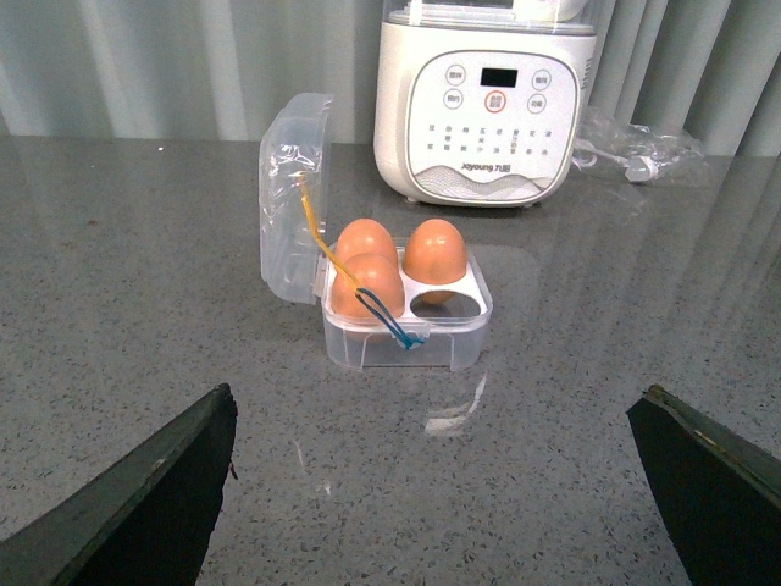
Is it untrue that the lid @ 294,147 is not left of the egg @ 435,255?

yes

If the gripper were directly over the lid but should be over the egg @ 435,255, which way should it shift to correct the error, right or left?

right

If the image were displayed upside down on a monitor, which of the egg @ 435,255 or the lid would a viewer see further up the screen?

the egg

